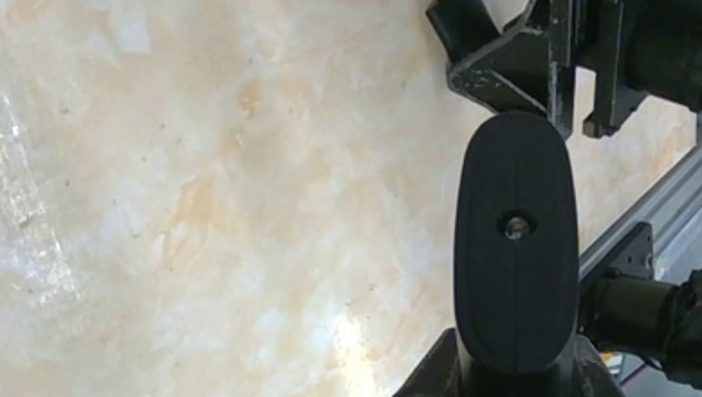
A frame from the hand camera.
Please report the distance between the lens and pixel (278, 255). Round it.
36 cm.
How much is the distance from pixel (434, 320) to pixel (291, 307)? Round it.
11 cm.
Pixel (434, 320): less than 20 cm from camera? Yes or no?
No.
